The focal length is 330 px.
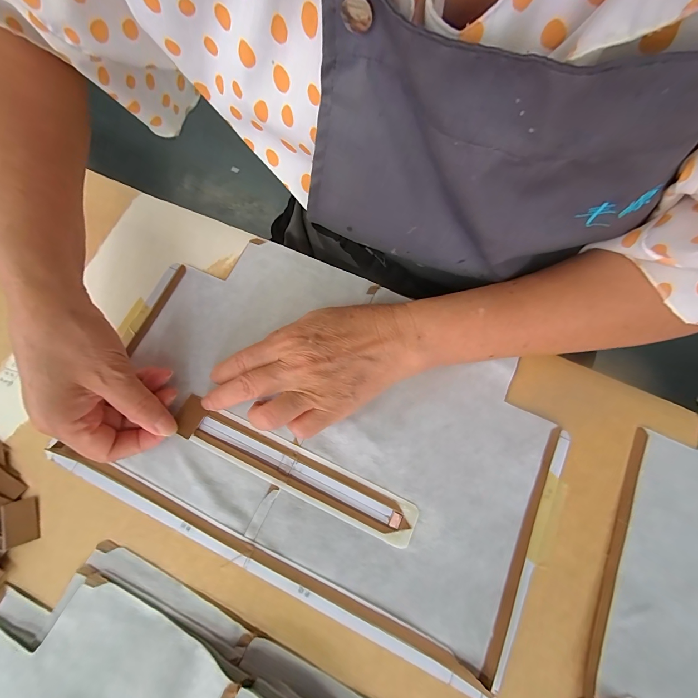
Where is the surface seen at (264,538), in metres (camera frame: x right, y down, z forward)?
(-0.061, 0.137, 0.231)

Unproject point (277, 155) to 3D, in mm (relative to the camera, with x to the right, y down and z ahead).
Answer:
(-54, -147, 252)

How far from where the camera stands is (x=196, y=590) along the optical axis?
0.742 ft

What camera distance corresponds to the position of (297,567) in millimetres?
227

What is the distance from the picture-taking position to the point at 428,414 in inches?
10.41

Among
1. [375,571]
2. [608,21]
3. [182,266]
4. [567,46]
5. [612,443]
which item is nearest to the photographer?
[608,21]

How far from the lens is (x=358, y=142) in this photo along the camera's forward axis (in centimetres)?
19.8

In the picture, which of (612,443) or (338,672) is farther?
(612,443)

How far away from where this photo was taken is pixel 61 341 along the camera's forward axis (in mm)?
200

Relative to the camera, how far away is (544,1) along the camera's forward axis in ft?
0.425

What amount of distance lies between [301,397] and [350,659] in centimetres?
17.8

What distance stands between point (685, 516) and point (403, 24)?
353mm

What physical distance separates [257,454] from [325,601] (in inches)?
4.44

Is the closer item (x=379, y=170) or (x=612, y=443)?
(x=379, y=170)

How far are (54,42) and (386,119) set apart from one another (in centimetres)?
23.5

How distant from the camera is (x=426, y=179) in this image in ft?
0.645

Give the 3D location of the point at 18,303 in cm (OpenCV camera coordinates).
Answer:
(-20.2, -2.8, 19.7)

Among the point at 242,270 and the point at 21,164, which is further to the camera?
the point at 242,270

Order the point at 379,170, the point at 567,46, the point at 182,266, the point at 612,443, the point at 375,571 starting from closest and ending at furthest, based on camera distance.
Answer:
the point at 567,46 < the point at 379,170 < the point at 375,571 < the point at 612,443 < the point at 182,266

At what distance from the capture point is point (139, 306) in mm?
295

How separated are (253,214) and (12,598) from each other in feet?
4.155

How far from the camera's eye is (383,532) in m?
0.237

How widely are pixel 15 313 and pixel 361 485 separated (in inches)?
9.96
